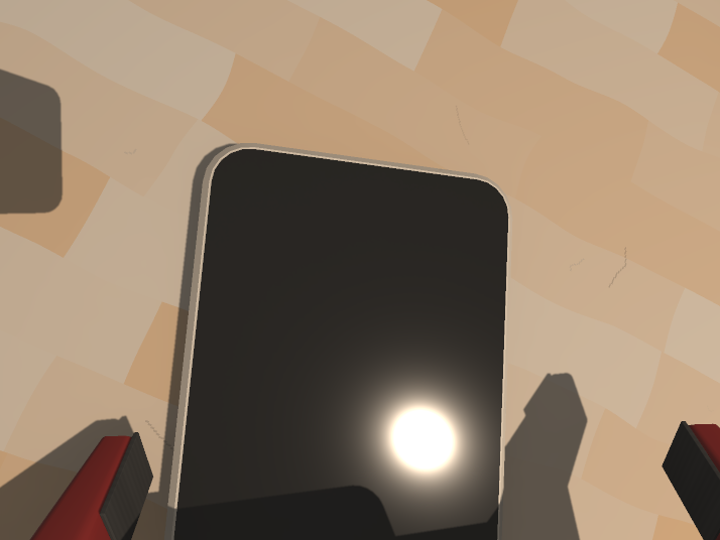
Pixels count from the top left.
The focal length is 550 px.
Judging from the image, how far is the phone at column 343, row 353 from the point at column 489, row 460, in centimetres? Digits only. 4.3
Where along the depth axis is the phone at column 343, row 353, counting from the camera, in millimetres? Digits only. 123
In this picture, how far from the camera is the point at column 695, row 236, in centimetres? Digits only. 15.7
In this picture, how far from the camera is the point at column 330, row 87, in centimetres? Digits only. 13.8
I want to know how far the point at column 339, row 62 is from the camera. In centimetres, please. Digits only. 13.9
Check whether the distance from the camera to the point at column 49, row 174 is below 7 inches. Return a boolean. true
